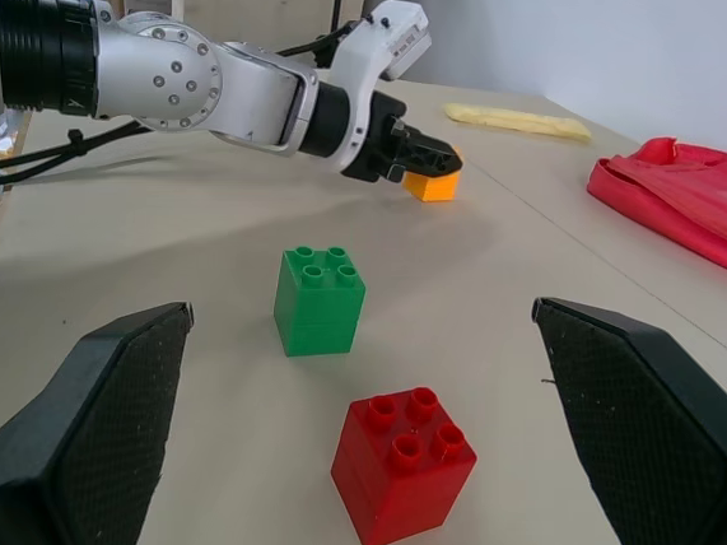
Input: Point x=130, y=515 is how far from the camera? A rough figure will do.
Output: Approximately 3 inches.
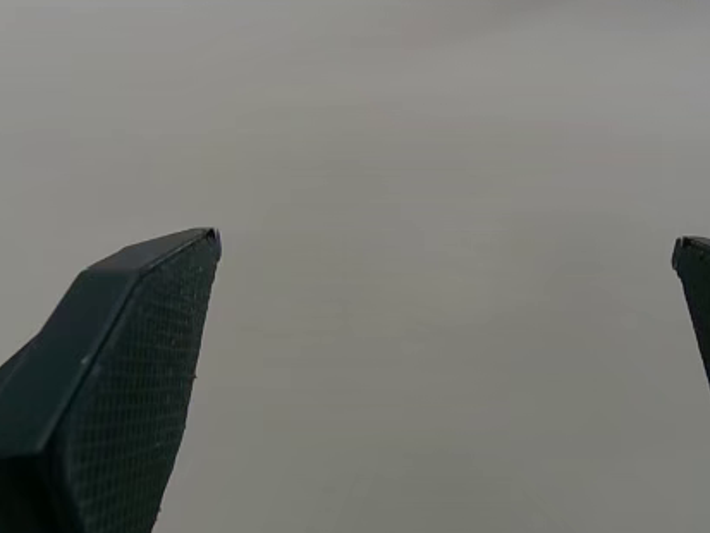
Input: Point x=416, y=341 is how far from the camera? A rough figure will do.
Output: Approximately 6 inches.
